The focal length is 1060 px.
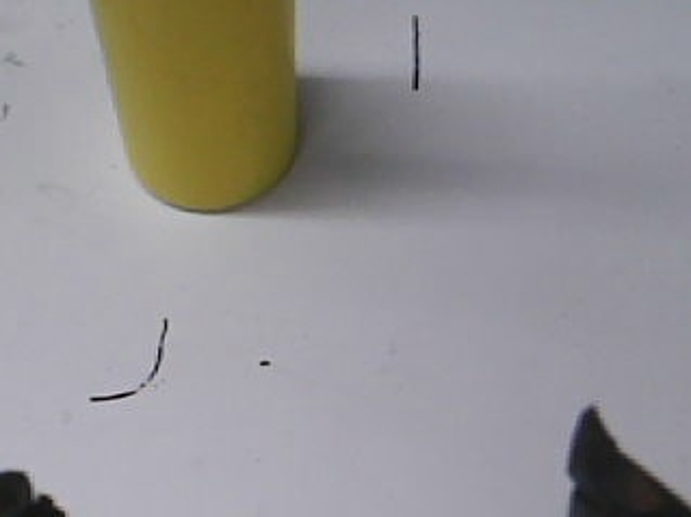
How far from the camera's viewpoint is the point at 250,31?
30.5 centimetres

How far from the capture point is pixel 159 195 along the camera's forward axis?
0.376 m

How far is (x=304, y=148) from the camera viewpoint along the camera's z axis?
39.3cm

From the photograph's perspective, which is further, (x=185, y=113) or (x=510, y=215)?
(x=510, y=215)

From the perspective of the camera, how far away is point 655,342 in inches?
14.00

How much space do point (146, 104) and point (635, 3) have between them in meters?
0.215

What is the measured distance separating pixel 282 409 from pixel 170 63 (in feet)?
0.373

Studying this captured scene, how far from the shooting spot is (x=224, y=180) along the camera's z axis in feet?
1.186

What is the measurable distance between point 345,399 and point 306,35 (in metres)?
0.157

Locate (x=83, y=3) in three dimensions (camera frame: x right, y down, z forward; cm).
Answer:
(-10.6, -10.3, 42.7)

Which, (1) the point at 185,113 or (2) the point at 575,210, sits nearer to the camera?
(1) the point at 185,113

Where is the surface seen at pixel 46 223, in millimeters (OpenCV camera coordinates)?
(-106, -12, 372)

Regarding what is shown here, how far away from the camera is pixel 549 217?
1.246 ft

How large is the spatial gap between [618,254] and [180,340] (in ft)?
0.501

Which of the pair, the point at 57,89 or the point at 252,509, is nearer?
the point at 252,509

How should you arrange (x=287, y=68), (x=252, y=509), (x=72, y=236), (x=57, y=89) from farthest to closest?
(x=57, y=89) → (x=72, y=236) → (x=287, y=68) → (x=252, y=509)

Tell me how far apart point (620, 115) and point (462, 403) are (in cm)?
13.5

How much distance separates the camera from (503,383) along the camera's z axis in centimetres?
34.6

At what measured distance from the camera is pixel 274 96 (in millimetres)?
344

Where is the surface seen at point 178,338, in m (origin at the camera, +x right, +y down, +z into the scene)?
(-0.055, 0.027, 0.350)

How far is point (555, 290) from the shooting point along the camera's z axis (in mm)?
365

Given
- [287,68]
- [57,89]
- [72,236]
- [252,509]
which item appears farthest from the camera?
[57,89]

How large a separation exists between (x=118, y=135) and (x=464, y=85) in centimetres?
13.3
